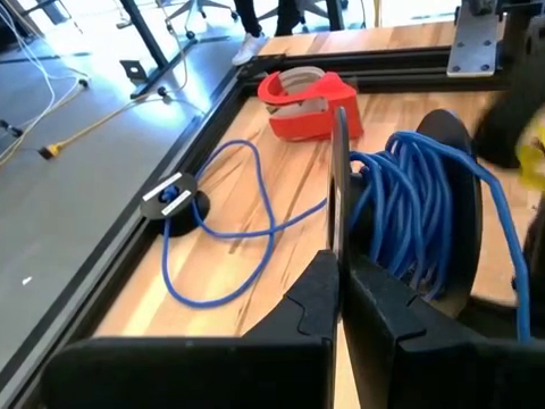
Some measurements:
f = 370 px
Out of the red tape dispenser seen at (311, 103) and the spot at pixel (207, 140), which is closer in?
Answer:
The red tape dispenser seen at (311, 103).
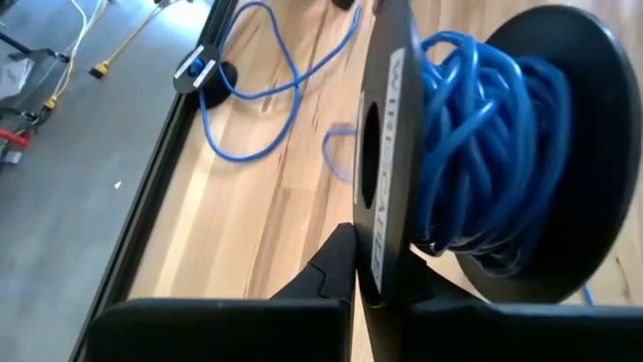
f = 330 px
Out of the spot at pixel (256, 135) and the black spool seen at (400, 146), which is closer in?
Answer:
The black spool seen at (400, 146).
